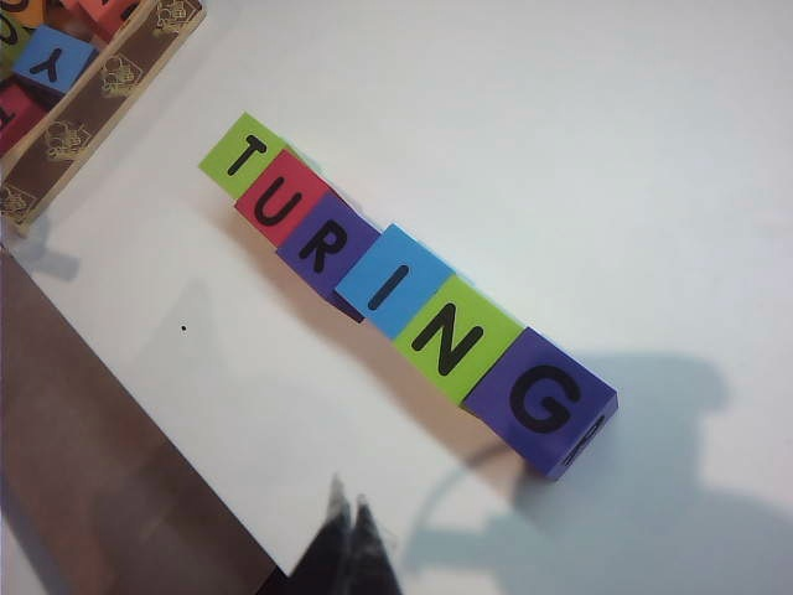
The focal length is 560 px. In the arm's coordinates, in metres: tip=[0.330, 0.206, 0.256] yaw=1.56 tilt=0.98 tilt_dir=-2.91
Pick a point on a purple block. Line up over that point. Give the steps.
Purple block: pixel (538, 397)
Where the gripper would land: (534, 525)
Gap right in the image: about 0.012 m
Gap up in the image: about 0.055 m
Image right, in the arm's axes = (cos(yaw), sin(yaw)) = (cos(1.56), sin(1.56)) = (0.011, 1.000)
Image up, in the arm's axes = (-sin(yaw), cos(yaw)) = (-1.000, 0.011)
Move = gap right * image right + gap up * image up = 0.012 * (0.011, 1.000) + 0.055 * (-1.000, 0.011) = (-0.055, 0.013) m
Goal = tip + move = (0.330, 0.206) + (-0.055, 0.013) = (0.275, 0.219) m
Distance to move = sqrt((-0.055)^2 + 0.013^2) = 0.057 m
Lined up before the move (within 0.02 m)? 0.057 >= 0.02, so no
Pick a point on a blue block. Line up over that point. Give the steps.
Blue block: pixel (398, 275)
Where the gripper would land: (534, 525)
Gap right in the image: about -0.057 m
Gap up in the image: about 0.124 m
Image right, in the arm's axes = (cos(yaw), sin(yaw)) = (cos(1.56), sin(1.56)) = (0.011, 1.000)
Image up, in the arm's axes = (-sin(yaw), cos(yaw)) = (-1.000, 0.011)
Move = gap right * image right + gap up * image up = -0.057 * (0.011, 1.000) + 0.124 * (-1.000, 0.011) = (-0.125, -0.056) m
Goal = tip + move = (0.330, 0.206) + (-0.125, -0.056) = (0.205, 0.150) m
Distance to move = sqrt((-0.125)^2 + (-0.056)^2) = 0.137 m
Lined up before the move (within 0.02 m)? 0.137 >= 0.02, so no
